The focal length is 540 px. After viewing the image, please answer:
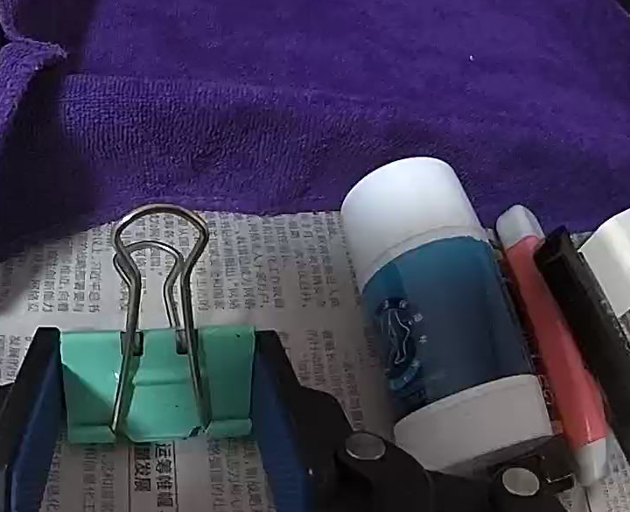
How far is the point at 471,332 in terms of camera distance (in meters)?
0.114

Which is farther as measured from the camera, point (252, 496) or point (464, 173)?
point (464, 173)

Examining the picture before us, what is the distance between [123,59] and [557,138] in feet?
0.504

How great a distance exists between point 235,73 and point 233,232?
0.068 m

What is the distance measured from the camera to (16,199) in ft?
0.381

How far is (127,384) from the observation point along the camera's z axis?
0.103 metres

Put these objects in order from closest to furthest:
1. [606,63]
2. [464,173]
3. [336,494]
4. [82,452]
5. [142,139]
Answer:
[336,494] → [82,452] → [142,139] → [464,173] → [606,63]

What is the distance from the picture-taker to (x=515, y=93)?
9.08 inches

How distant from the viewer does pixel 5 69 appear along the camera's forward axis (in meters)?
0.105

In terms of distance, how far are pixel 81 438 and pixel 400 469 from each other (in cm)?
6.7

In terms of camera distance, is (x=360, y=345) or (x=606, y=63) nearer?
(x=360, y=345)

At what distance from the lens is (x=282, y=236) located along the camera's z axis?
15.5 cm

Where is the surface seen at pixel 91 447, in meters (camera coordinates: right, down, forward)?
(-0.047, 0.044, 0.107)

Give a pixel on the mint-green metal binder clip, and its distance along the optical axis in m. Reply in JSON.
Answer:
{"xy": [157, 377], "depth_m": 0.105}

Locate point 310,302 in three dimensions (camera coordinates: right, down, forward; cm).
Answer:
(-0.1, 1.2, 14.6)

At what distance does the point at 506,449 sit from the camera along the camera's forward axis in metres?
0.102

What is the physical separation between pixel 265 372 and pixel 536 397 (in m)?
0.061

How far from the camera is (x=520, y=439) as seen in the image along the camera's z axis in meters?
0.103
